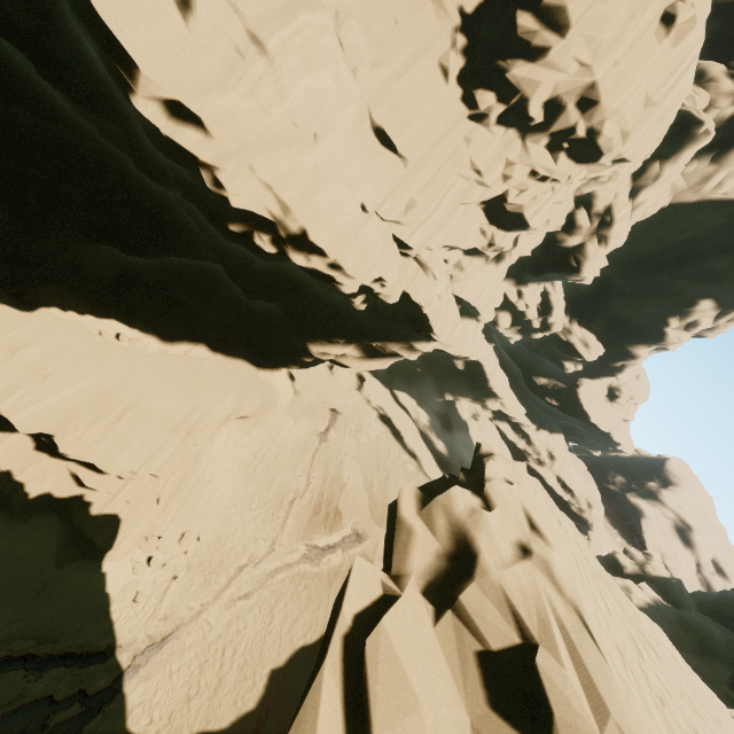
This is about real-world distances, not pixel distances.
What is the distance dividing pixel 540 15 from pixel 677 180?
74.8 ft

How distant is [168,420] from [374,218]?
15581 millimetres

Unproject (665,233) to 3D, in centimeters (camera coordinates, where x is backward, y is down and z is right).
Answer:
(-3284, -1196, 2674)

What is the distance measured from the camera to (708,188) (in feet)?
92.8

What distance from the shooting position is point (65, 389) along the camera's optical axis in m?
15.9

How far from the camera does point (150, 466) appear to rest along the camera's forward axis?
709 inches

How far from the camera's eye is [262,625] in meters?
19.1

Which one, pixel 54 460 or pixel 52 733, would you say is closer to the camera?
pixel 52 733

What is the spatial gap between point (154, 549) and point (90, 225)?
1495 cm

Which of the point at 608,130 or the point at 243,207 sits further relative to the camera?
the point at 608,130

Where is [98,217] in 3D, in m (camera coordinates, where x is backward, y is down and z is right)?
(-12.58, -5.13, -9.22)

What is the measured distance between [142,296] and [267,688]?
66.4 feet

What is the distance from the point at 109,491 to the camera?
16.9 m

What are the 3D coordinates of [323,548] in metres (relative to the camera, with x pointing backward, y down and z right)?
(-24.02, 11.90, -2.81)

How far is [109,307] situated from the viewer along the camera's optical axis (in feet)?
64.1

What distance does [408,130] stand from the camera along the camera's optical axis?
12188 mm

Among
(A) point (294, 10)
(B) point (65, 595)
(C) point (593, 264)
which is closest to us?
(A) point (294, 10)

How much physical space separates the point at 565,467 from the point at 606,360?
14.8m

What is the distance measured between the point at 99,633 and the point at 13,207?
652 inches

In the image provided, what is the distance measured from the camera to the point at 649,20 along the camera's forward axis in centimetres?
1427

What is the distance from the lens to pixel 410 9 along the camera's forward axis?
11.4m

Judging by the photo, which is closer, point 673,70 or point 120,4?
point 120,4

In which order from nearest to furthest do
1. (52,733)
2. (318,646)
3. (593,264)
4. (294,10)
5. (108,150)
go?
(294,10) → (108,150) → (52,733) → (318,646) → (593,264)
